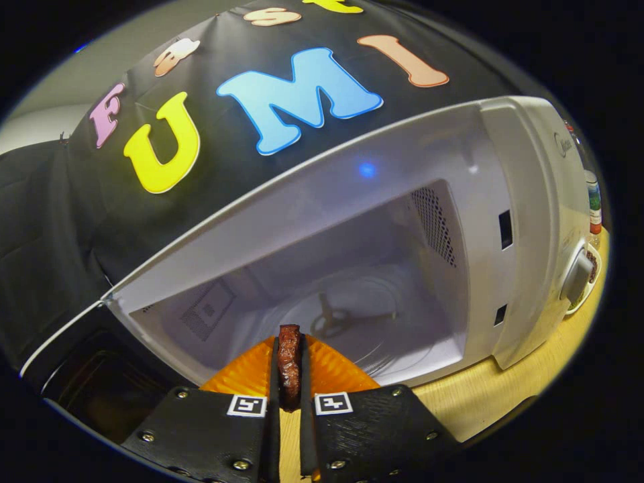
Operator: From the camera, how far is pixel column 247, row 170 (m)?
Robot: About 0.491m.
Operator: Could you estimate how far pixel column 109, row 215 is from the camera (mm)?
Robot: Somewhere near 505mm.
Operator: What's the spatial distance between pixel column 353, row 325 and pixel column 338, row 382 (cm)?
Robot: Roughly 16.0cm.
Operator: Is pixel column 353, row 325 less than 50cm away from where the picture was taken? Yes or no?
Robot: yes
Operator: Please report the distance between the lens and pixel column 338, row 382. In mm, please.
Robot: Pixel column 338, row 382 sits about 81mm away.
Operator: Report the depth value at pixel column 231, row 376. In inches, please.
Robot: About 3.1in.
